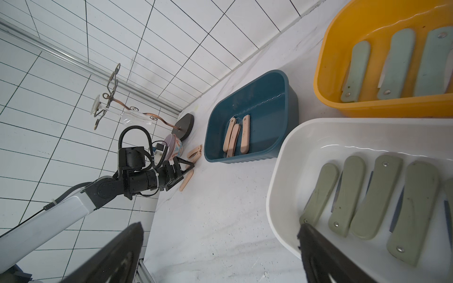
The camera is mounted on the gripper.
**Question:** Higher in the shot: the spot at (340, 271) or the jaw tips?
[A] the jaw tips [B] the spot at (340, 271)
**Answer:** [A] the jaw tips

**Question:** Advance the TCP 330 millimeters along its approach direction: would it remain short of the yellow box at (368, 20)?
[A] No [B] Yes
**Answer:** [A] No

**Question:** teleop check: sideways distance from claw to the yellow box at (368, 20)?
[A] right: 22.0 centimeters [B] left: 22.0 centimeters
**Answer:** [A] right: 22.0 centimeters

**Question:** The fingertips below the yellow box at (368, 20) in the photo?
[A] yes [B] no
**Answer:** [A] yes

